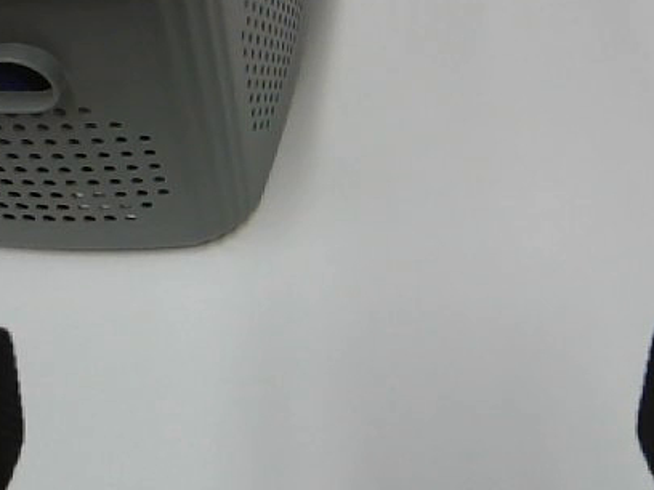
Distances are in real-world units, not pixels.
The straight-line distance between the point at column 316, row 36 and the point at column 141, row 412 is 27.7 cm.
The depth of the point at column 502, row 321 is 40.4 cm.
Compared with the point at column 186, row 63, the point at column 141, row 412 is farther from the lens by 6.7 cm.
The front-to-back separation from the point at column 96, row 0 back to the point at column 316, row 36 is 25.1 cm.
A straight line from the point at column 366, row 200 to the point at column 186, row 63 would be 16.1 cm long.
